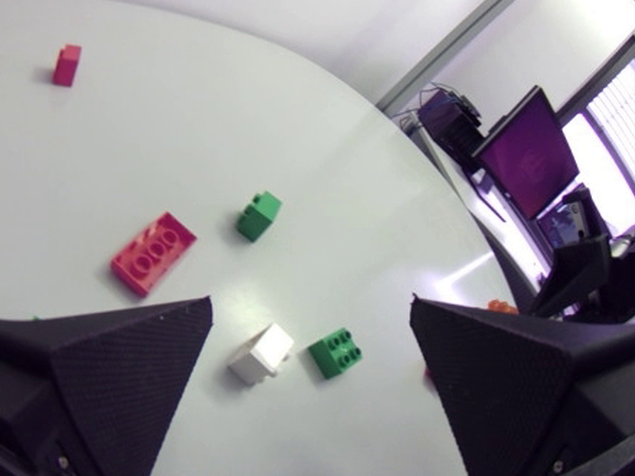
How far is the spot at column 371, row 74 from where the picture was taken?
119.3 cm

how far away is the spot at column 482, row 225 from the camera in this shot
107.9 cm

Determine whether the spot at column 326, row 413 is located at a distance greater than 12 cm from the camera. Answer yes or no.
yes

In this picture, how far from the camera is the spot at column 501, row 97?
177.4 cm

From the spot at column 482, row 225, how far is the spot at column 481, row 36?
124.7 cm

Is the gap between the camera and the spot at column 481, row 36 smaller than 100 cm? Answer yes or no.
no

